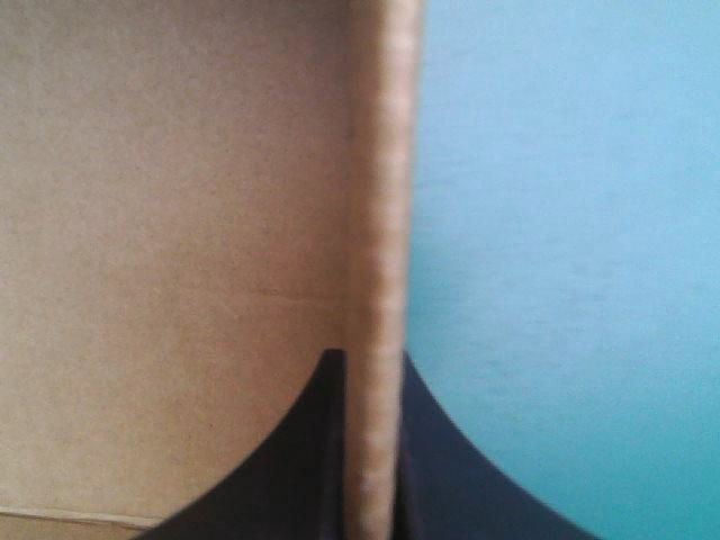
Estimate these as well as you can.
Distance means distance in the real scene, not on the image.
Report the point-to-point distance between the spot at pixel x=509, y=396 and the spot at pixel x=591, y=320. Reply in plain English.
My estimate is 4.7 centimeters.
What's the range from the camera to the spot at pixel x=677, y=245? Reply in plain English.
The camera is 22.9 centimeters from the spot at pixel x=677, y=245.
Let me know the depth of the spot at pixel x=509, y=396. Reply in plain English.
About 23.6 centimeters.
Tell me the distance between the spot at pixel x=677, y=245 and the spot at pixel x=502, y=54. Reply in plain English.
It comes to 10.6 centimeters.
is the spot at pixel x=521, y=413 closer than 50 centimeters to the camera
Answer yes or no.
yes
Give me the depth of the spot at pixel x=591, y=320. Reply in plain English.
Somewhere near 23.3 centimeters.
Estimate depth: the spot at pixel x=546, y=368. Reply in plain English.
23.5 centimeters from the camera.
